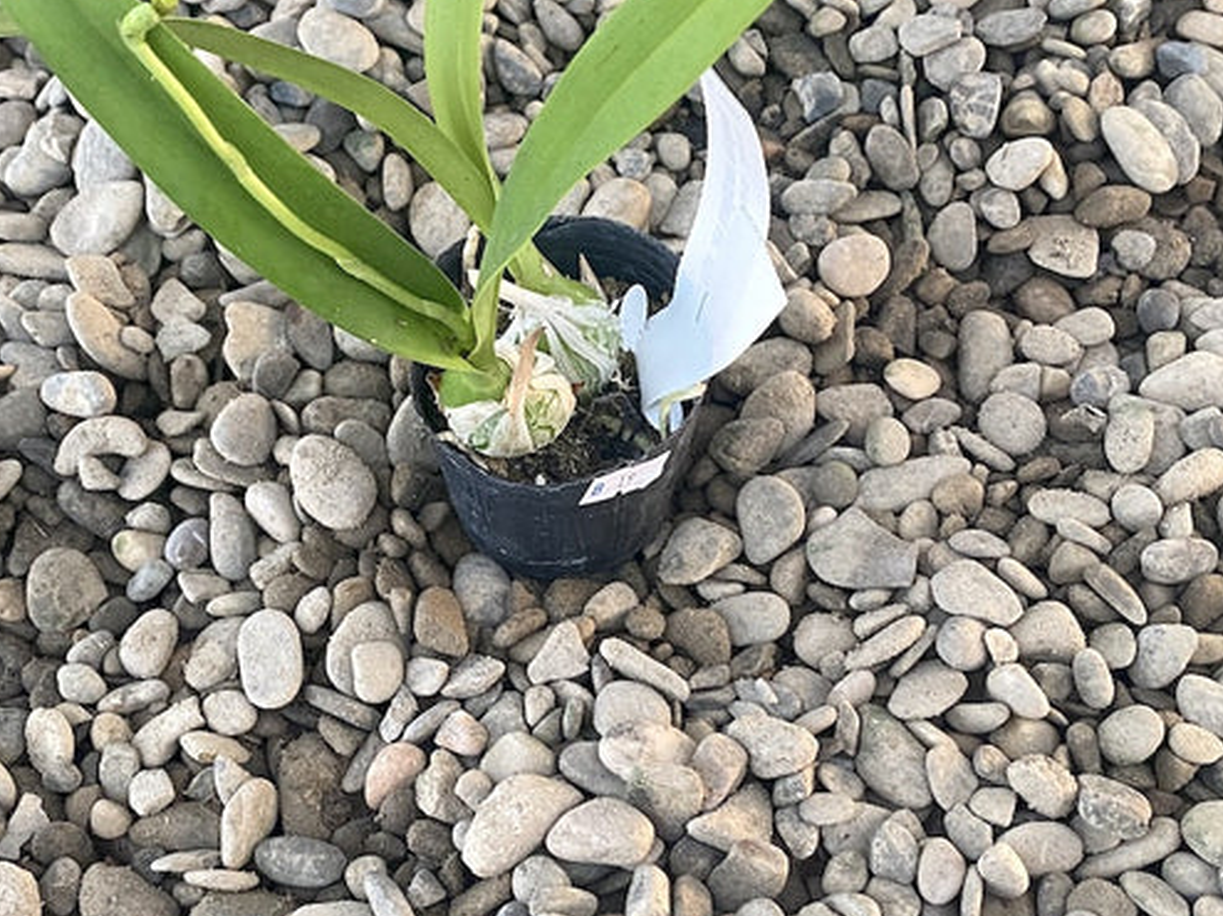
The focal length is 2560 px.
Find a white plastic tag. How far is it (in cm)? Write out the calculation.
Location: (711, 271)
Edge pixels: (669, 429), (748, 117)
Size in the image = sqrt((748 - 669)^2 + (429 - 117)^2) = 322 px
Physical size ≈ 8.9 cm
Depth = focal length * physical size / size in the image = 2560 * 8.9 / 322 = 70.8 cm
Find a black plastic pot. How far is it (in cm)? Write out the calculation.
Location: (597, 496)
Edge pixels: (545, 578), (610, 221)
Size in the image = sqrt((610 - 545)^2 + (578 - 221)^2) = 363 px
Physical size ≈ 10.8 cm
Depth = focal length * physical size / size in the image = 2560 * 10.8 / 363 = 76.2 cm
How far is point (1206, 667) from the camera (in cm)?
76.0
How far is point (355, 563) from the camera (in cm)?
79.9
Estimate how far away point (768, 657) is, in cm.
77.4
